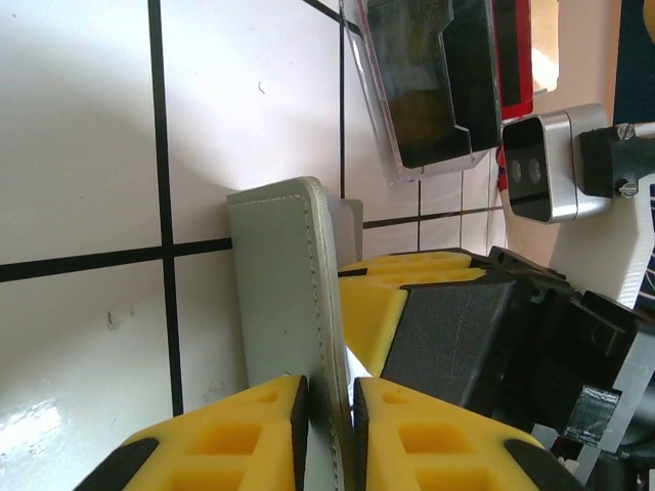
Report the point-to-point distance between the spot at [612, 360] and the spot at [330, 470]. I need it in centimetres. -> 9.4
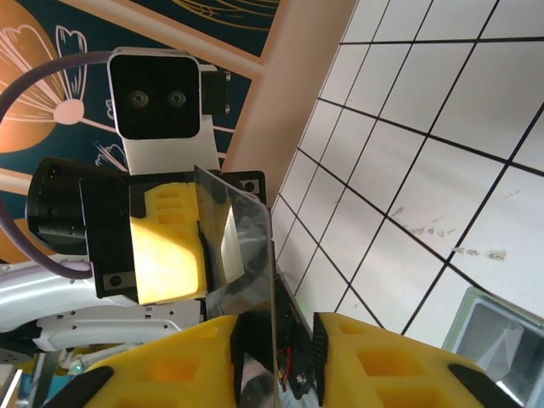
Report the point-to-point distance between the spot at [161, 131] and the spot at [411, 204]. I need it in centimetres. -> 28.2
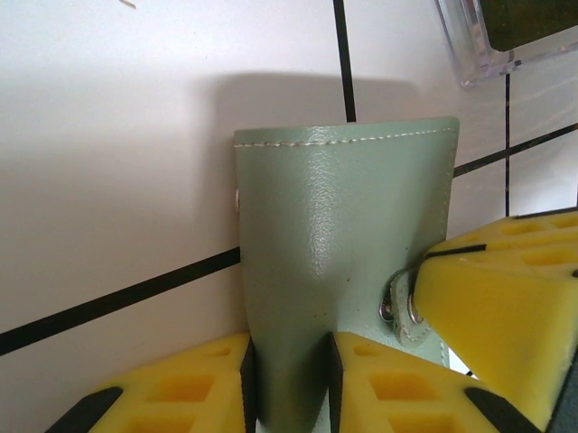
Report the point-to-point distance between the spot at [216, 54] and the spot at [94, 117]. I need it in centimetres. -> 2.9
